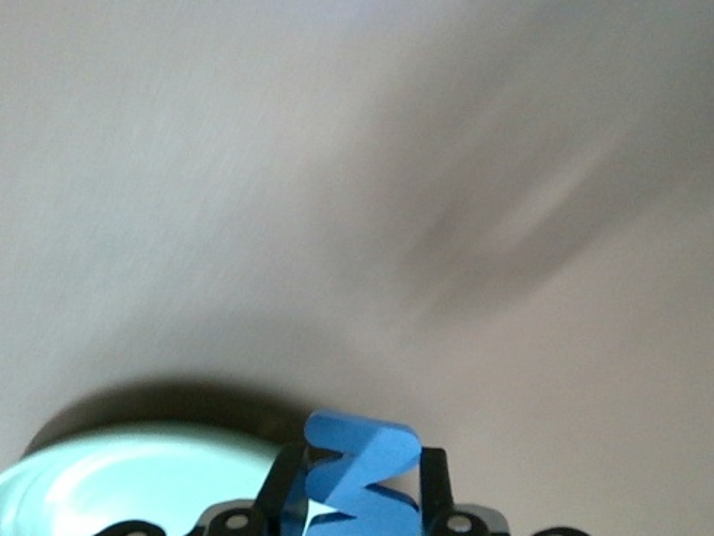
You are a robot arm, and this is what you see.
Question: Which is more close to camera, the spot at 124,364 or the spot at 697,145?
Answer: spot at 697,145

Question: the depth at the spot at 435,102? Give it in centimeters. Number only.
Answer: 18.4

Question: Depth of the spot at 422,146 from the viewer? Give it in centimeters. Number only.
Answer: 19.0

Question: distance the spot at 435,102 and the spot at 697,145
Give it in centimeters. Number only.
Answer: 9.0

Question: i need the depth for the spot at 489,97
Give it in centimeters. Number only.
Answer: 18.2

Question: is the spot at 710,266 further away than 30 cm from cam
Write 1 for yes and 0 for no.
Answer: 0

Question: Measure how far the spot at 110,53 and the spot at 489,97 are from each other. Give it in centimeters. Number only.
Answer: 12.1

